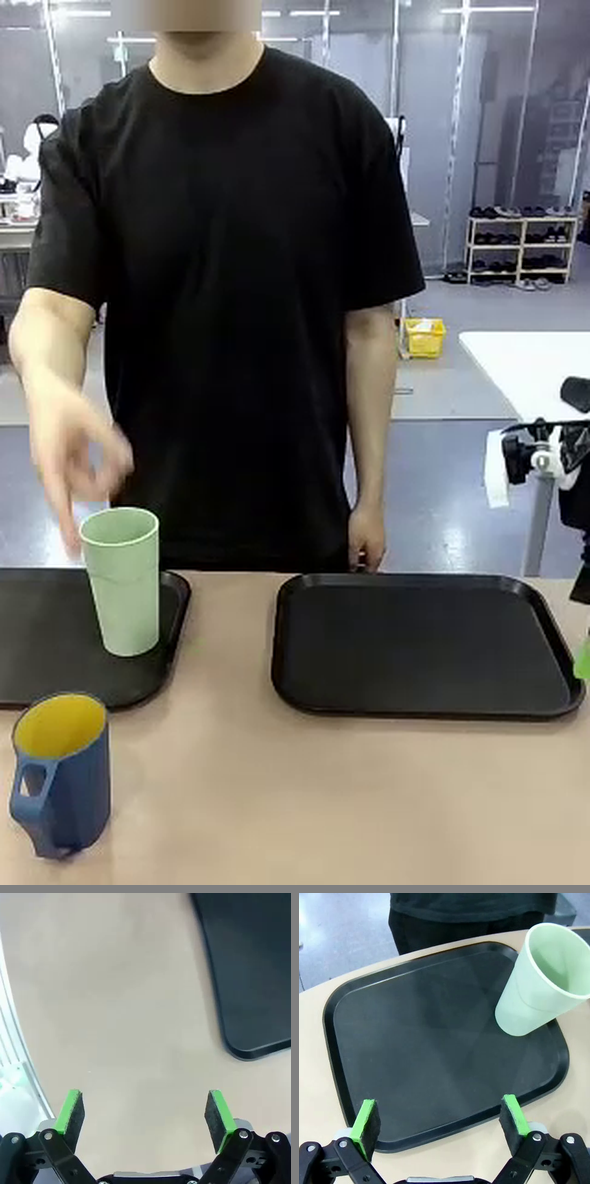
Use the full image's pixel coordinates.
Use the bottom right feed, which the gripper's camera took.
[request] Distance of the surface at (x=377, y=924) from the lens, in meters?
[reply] 1.412 m
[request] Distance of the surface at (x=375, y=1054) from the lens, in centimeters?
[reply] 30.5 cm
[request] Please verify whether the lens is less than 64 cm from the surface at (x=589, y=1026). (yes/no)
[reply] Yes
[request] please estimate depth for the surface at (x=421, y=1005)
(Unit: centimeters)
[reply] 32.7 cm
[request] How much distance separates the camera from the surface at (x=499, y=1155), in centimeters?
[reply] 27.8 cm
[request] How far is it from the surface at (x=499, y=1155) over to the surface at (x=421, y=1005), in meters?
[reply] 0.250 m
